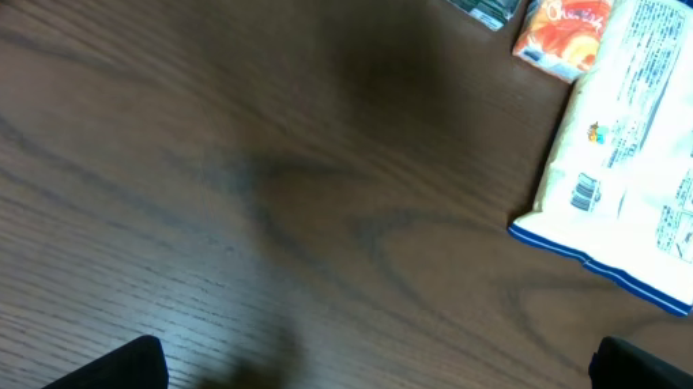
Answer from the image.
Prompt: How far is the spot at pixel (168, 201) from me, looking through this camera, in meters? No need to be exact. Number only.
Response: 0.27

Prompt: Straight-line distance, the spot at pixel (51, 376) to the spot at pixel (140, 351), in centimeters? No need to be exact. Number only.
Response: 21

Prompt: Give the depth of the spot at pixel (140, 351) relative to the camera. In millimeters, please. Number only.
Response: 90

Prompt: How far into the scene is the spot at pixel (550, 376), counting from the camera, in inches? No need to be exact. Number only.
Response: 12

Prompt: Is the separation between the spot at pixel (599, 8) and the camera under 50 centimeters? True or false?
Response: True.

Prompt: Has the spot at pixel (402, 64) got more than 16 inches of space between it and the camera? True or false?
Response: False.

